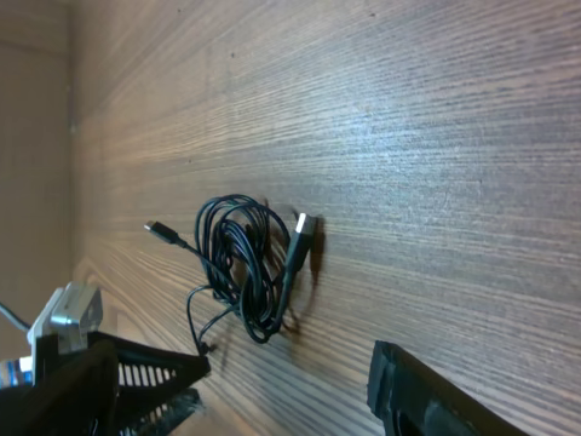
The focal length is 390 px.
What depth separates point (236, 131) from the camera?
335 millimetres

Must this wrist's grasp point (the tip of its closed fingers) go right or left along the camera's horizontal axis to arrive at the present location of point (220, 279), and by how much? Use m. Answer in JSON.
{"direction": "left", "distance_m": 0.048}

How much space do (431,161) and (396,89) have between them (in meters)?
0.046

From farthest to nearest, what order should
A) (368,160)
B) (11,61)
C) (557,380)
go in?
(11,61)
(368,160)
(557,380)

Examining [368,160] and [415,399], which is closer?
[415,399]

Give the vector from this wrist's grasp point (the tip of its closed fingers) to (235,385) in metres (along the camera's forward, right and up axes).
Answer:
(0.256, -0.040, -0.117)

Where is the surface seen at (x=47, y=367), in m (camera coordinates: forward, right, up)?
(0.212, -0.140, -0.087)

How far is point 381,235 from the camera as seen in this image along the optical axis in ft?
0.758

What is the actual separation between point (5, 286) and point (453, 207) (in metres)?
0.884

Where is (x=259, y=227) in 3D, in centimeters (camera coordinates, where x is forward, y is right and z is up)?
(30.7, -2.5, -0.7)

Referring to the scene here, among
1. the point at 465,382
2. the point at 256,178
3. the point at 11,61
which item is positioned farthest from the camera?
the point at 11,61

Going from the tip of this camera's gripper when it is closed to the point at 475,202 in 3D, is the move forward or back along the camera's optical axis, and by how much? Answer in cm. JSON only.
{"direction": "forward", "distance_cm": 9.8}

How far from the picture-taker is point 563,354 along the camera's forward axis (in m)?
0.169

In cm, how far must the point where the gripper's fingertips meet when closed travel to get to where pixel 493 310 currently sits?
13.9

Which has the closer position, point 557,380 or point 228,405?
point 557,380

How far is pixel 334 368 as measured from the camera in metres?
0.261

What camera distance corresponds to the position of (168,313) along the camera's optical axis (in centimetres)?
45.5

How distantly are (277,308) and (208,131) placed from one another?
0.184 meters

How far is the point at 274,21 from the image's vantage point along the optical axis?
0.967ft

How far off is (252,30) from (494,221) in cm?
23.4

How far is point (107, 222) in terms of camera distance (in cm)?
63.3

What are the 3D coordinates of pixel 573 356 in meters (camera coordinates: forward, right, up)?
(0.167, 0.111, -0.055)

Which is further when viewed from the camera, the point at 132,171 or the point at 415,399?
the point at 132,171

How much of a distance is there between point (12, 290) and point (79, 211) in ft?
0.713

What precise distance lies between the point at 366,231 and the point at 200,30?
0.889 feet

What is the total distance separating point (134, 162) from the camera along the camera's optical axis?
524 mm

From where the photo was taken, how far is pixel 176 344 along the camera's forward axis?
443 mm
